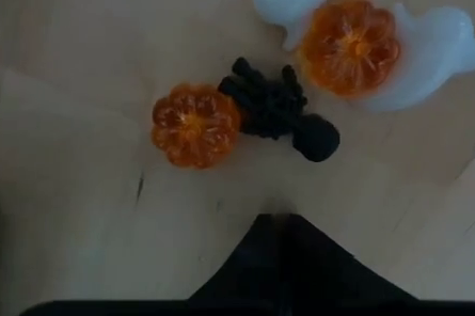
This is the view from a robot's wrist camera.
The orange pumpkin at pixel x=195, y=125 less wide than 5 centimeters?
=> yes
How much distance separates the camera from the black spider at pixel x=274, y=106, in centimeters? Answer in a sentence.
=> The black spider at pixel x=274, y=106 lies at roughly 8.3 centimeters from the camera.
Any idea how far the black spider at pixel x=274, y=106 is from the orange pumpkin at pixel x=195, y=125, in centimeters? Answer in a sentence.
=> A string stretched from the black spider at pixel x=274, y=106 to the orange pumpkin at pixel x=195, y=125 would measure 1.9 centimeters.
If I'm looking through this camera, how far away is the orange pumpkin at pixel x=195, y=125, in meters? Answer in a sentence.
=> Along the camera's viewing axis, the orange pumpkin at pixel x=195, y=125 is 0.083 meters out.
